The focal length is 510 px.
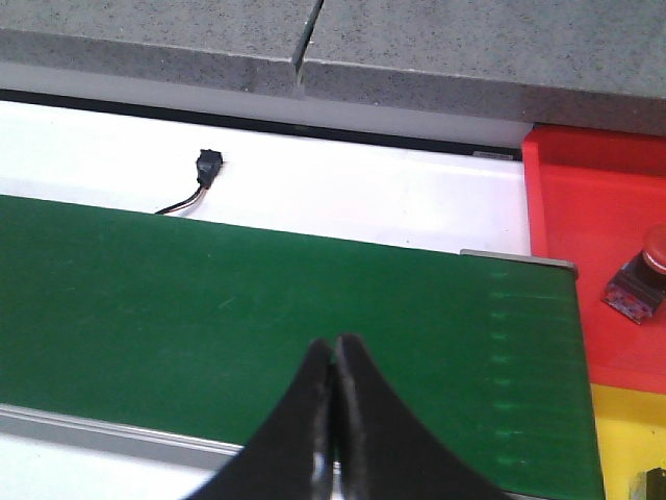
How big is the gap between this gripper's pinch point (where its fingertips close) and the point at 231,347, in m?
0.212

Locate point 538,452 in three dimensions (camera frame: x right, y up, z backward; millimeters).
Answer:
(113, -116, -280)

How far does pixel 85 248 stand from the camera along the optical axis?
359mm

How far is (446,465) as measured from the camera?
66 millimetres

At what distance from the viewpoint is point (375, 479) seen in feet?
0.206

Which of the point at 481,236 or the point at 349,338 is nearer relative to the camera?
the point at 349,338

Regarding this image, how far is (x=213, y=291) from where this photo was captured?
339 mm

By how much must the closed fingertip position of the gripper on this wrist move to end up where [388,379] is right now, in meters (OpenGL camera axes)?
(0.032, -0.052, -0.187)

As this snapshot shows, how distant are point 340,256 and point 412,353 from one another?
83 mm

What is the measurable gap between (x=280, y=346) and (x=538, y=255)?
0.716 ft

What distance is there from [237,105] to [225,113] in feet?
0.067

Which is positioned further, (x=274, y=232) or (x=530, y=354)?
(x=274, y=232)

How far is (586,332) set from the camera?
1.299 feet

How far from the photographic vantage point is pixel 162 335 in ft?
1.050

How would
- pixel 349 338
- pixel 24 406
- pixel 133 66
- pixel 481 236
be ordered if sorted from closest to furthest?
pixel 349 338, pixel 24 406, pixel 481 236, pixel 133 66

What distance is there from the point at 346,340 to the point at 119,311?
26.0 centimetres

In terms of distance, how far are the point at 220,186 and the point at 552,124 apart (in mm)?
314

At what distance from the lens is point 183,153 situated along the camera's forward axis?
0.516m

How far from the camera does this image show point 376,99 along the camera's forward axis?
471mm

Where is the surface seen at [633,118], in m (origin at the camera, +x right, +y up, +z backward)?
(0.258, 0.102, -0.440)

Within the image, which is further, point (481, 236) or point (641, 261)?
point (481, 236)

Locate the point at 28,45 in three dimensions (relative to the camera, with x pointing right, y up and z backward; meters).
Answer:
(-0.286, 0.183, -0.491)

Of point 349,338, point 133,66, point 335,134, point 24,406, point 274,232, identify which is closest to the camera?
point 349,338

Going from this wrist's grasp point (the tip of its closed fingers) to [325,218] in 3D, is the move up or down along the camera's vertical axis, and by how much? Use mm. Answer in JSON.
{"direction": "up", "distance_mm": 50}

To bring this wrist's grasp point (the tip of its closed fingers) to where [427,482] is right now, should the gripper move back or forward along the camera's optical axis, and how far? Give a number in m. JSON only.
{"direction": "back", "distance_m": 0.055}

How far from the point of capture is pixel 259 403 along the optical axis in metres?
0.295

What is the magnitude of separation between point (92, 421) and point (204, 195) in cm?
23.9
